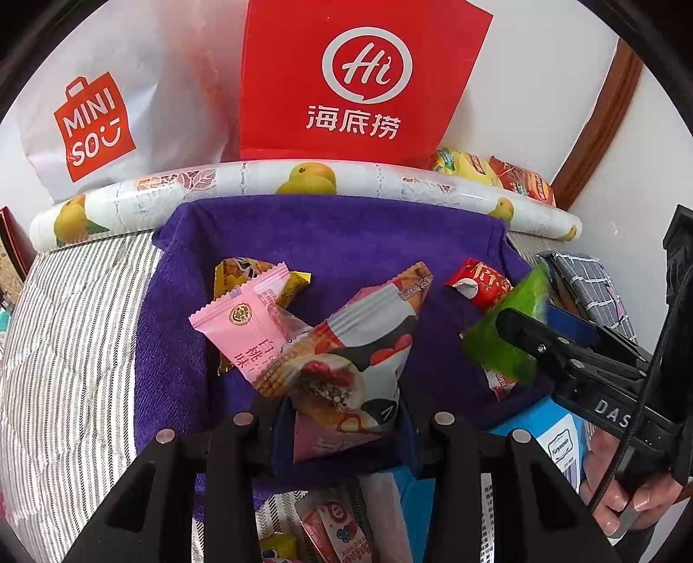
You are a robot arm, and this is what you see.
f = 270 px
| more distant: the spot at (295, 192) or the spot at (467, 405) | the spot at (295, 192) |
| the spot at (335, 230) camera distance | 23.6 cm |
| the spot at (419, 95) z distance from camera | 20.1 cm |
| d(the spot at (135, 297), the spot at (467, 405)) | 27.3 cm |
